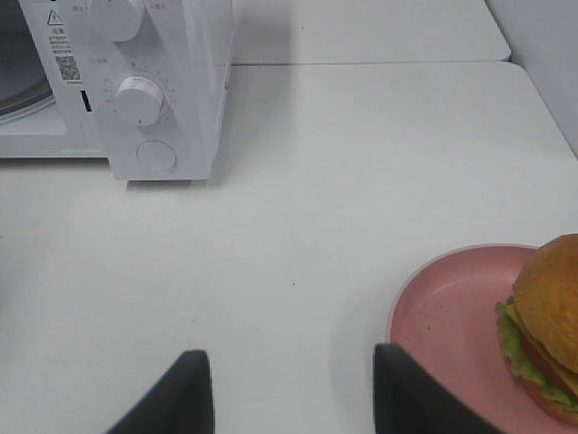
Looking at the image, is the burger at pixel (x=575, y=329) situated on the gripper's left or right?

Right.

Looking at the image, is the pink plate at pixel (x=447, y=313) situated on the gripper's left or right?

Right.

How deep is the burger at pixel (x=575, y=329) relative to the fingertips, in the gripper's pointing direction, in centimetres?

17.4 cm.

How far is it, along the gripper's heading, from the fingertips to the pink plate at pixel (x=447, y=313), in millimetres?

268 mm.

